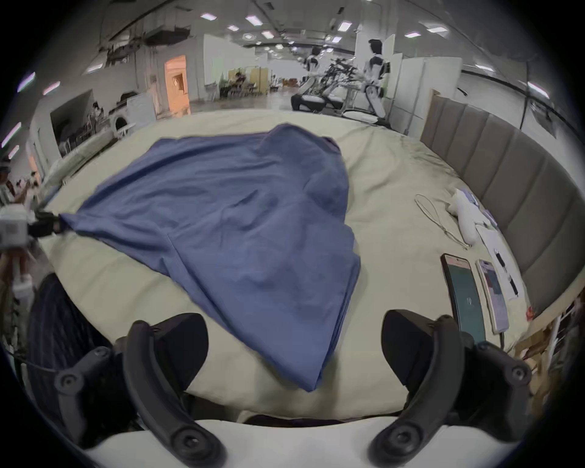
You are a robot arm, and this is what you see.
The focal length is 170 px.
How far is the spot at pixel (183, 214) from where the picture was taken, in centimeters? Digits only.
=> 22.7
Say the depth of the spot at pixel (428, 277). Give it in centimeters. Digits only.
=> 18.5
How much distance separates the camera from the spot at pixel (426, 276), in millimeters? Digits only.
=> 186
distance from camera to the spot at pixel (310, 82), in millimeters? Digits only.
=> 2748
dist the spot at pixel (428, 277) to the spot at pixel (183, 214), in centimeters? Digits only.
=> 36.4
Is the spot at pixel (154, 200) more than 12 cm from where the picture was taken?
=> Yes
